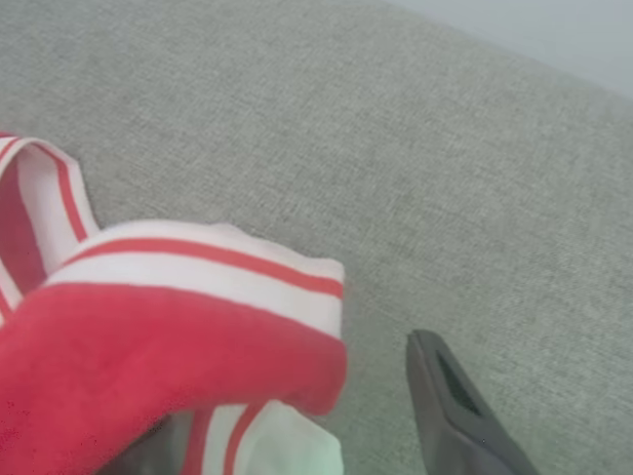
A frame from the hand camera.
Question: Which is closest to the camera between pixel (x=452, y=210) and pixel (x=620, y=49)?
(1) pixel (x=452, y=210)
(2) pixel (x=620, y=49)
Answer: (1) pixel (x=452, y=210)

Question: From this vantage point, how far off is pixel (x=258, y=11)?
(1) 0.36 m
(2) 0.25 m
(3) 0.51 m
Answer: (2) 0.25 m

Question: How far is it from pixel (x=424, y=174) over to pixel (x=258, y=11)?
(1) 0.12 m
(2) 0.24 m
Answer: (1) 0.12 m

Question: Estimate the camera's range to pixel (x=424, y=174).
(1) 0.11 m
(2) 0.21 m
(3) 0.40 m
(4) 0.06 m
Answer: (2) 0.21 m

